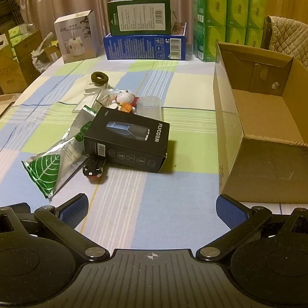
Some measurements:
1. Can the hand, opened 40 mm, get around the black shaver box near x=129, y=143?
Nope.
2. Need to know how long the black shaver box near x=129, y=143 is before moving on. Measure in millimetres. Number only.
126
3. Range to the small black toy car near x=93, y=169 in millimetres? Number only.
297
